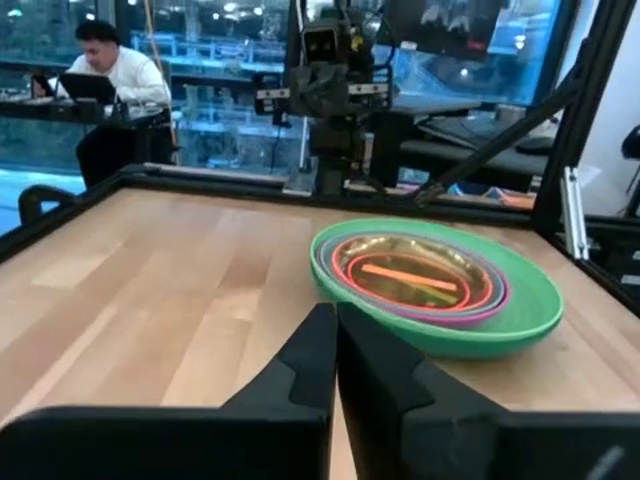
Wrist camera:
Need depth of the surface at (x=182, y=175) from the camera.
775 mm
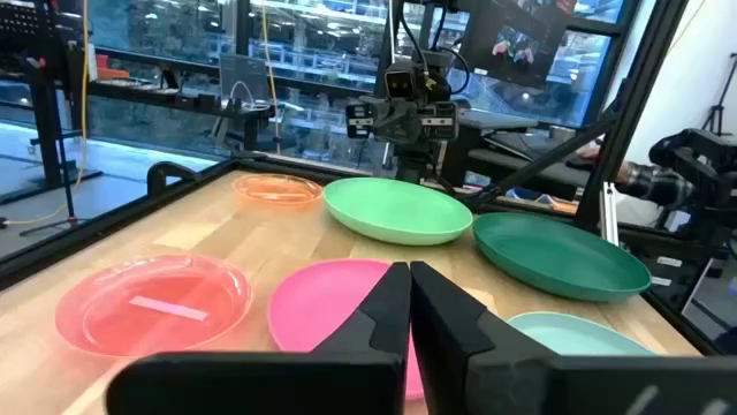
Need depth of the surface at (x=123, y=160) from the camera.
3243 mm
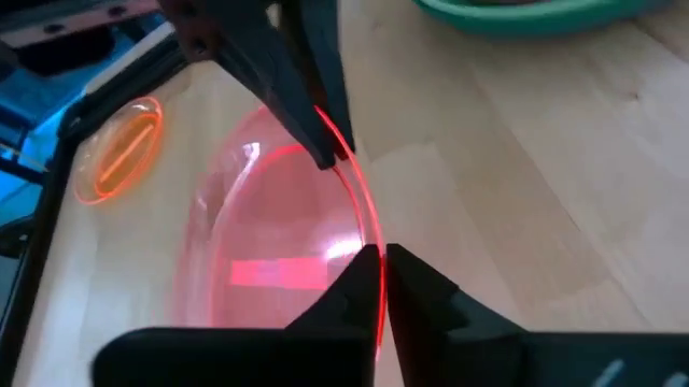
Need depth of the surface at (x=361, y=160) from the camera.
270 mm
